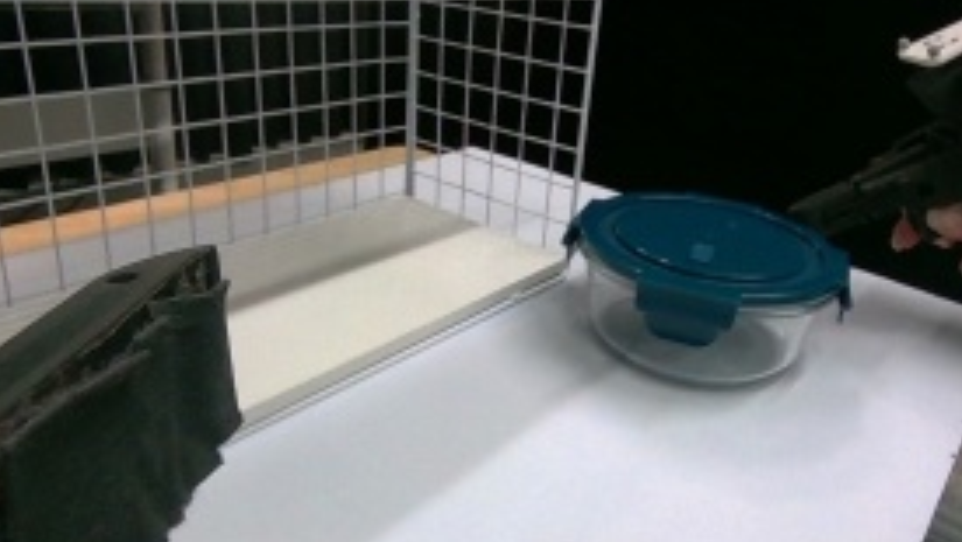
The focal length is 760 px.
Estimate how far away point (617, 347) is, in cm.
42.7
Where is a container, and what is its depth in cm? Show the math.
Location: (704, 281)
Opposite edges: (585, 290), (848, 290)
Size in pixels = 848 - 585 = 263 px
True size ≈ 13.9 cm
Depth = focal length · true size / size in pixels = 760 · 13.9 / 263 = 40.2 cm
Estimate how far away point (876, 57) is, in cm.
114.6
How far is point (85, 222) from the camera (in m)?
0.51
